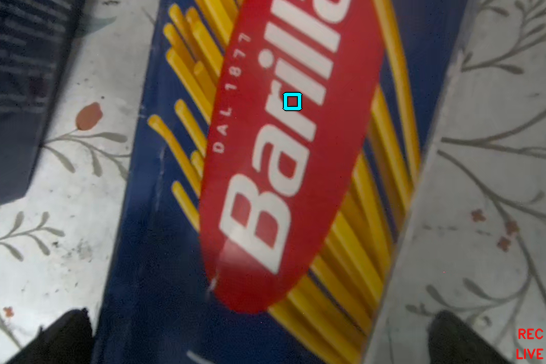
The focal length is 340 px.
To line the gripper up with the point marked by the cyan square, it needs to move 0.8 centimeters right.
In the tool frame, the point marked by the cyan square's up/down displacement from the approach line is 6.1 centimeters up.
